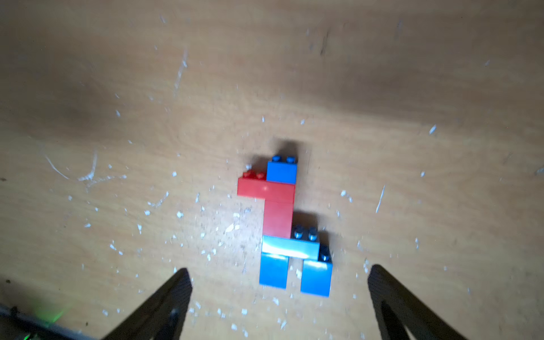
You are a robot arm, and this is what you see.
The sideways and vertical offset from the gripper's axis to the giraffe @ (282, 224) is 0.6 centimeters right and 5.0 centimeters down.
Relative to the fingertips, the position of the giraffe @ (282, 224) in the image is higher.
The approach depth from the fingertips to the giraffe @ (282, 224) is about 9.2 centimeters.
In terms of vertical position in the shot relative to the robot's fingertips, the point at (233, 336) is further down.
